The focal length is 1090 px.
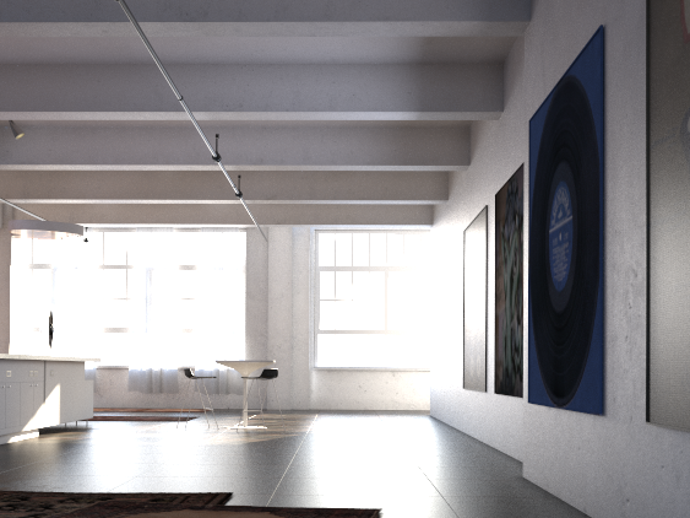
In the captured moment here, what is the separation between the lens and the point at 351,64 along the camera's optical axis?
447 inches

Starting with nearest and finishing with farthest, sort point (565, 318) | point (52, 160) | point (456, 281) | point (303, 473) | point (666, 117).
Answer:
1. point (666, 117)
2. point (565, 318)
3. point (303, 473)
4. point (52, 160)
5. point (456, 281)

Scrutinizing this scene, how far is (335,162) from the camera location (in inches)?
560

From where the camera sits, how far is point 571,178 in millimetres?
6756

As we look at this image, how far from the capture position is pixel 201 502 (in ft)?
21.0

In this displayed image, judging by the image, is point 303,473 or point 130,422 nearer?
point 303,473

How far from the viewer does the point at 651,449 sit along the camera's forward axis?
493 cm

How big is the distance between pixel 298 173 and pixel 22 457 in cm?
832

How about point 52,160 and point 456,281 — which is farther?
point 456,281

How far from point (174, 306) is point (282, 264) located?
7.90ft

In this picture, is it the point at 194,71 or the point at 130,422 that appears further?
the point at 130,422

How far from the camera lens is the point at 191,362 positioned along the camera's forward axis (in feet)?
73.9

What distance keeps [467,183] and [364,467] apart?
20.3 ft

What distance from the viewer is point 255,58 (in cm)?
1117

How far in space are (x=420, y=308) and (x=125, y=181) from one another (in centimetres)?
793

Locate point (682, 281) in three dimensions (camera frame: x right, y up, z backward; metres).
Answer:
(1.39, -0.10, -4.52)

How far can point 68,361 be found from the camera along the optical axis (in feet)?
45.9

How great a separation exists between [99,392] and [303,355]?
14.1ft

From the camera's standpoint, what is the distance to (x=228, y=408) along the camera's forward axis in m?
22.3

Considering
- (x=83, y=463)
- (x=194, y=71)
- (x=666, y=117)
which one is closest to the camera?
(x=666, y=117)

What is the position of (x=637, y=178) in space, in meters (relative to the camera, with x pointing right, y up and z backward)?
(1.40, 0.38, -5.29)

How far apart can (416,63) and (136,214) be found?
978cm

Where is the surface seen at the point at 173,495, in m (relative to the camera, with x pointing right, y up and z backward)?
(-1.08, -1.49, -6.74)
